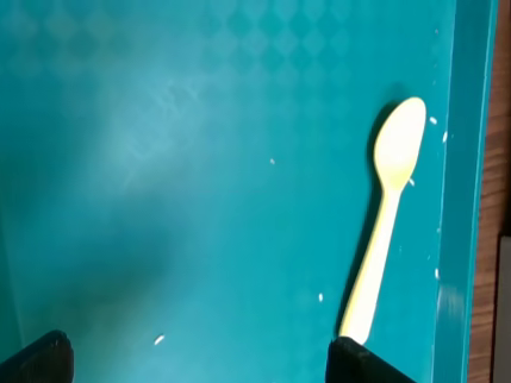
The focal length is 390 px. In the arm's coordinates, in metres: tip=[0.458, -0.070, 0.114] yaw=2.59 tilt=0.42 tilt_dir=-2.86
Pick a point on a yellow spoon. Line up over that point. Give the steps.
Yellow spoon: pixel (399, 137)
Where the gripper would land: (136, 246)
Offset right in the picture ≈ 0.155 m
Offset up in the picture ≈ 0.060 m
Picture right, in the arm's axes = (cos(yaw), sin(yaw)) = (cos(2.59), sin(2.59)) = (-0.852, 0.524)
Picture up, in the arm's axes = (-sin(yaw), cos(yaw)) = (-0.524, -0.852)
Move = offset right · picture right + offset up · picture up = 0.155 · (-0.852, 0.524) + 0.060 · (-0.524, -0.852) = (-0.163, 0.030) m
New position = tip + move = (0.458, -0.070) + (-0.163, 0.030) = (0.295, -0.040) m
Length of the move = √((-0.163)² + 0.030²) = 0.166 m
Already lined up (within 0.02 m)? 0.166 ≥ 0.02, so no
